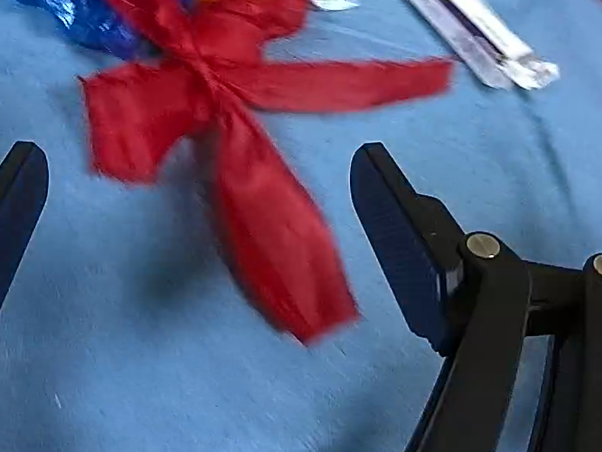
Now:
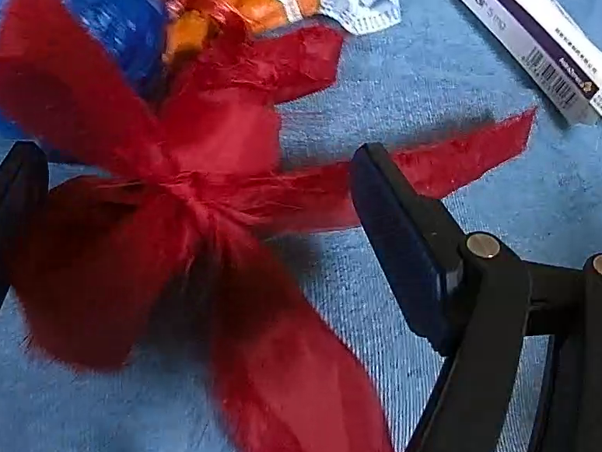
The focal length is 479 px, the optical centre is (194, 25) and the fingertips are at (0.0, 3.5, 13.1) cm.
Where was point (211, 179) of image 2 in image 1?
[220, 61]
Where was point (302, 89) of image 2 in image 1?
[283, 30]
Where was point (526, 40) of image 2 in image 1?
[454, 25]
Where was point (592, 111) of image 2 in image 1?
[503, 75]
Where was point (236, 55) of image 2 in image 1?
[238, 2]
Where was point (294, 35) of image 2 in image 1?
out of view
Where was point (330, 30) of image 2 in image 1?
out of view
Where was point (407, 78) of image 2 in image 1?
[359, 43]
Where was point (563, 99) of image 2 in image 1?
[481, 67]
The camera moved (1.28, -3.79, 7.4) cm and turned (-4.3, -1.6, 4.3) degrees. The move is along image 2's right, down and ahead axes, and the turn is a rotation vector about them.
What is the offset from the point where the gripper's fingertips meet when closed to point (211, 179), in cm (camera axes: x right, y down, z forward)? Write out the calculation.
Same point in image 1: (220, 61)
Lens distortion: small
Without the rotation = (220, 61) rotated by (4.3, 1.6, -4.3) degrees = (235, 23)
Parallax in y = 23 - 179 = -156 px
Pixels from centre = 23 - 25 = -2 px
Depth = (focal length × move down - pixels from centre × move ahead) / parallax = (479 × (-3.79) - (-2) × 7.4) / (-156) = (-1815.41 - (-14.8)) / (-156) = -1800.61 / (-156) = 11.5 cm
Right of the camera ≈ 0.4 cm
Down from the camera ≈ 3.9 cm
From the fingertips = (right, down, depth) - fingertips = (0.4, 3.9, 11.5) - (0.0, 3.5, 13.1) = (0.4, 0.4, -1.6) cm
Would the fingertips close on that exact spot? yes
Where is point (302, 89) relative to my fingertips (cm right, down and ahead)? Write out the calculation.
Same point in image 1: (283, 30)
Lens distortion: small
Without the rotation = (283, 30) rotated by (4.3, 1.6, -4.3) degrees = (296, -13)
Parallax in y = -13 - 89 = -102 px
Pixels from centre = -13 - 25 = -38 px
Depth = (focal length × move down - pixels from centre × move ahead) / parallax = (479 × (-3.79) - (-38) × 7.4) / (-102) = (-1815.41 - (-281.2)) / (-102) = -1534.21 / (-102) = 15.0 cm
Right of the camera = (x - centre x) × depth / focal length = (302 - 194) × 15.0 / 479 = 3.4 cm
Down from the camera = (y - centre y) × depth / focal length = (89 - 25) × 15.0 / 479 = 2.0 cm
From the fingertips = (right, down, depth) - fingertips = (3.4, 2.0, 15.0) - (0.0, 3.5, 13.1) = (3.4, -1.5, 1.9) cm
Would the fingertips close on that exact spot? no
